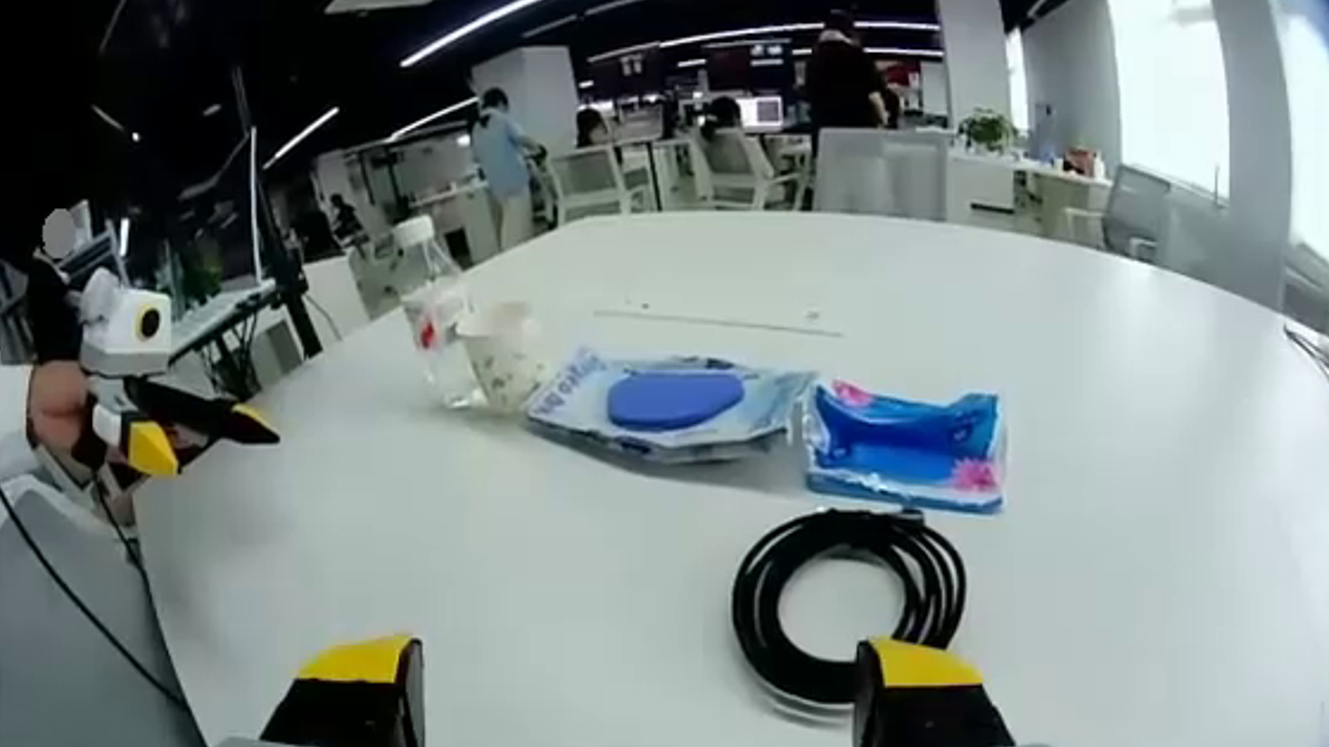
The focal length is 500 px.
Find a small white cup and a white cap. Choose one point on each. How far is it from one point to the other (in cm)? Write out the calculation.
Small white cup: pixel (520, 364), depth ≈ 39.4 cm
White cap: pixel (409, 233), depth ≈ 37.2 cm
Offset in the image plane ≈ 14.9 cm
Depth offset = 39.4 - 37.2 = 2.2 cm
Total distance = √(offset in the image plane² + depth offset²) = √(14.9² + 2.2²) = 15.1 cm
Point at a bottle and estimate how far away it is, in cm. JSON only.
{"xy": [430, 283], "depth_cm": 38.8}
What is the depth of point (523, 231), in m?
3.674
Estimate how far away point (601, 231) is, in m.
1.042
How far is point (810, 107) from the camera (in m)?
2.186
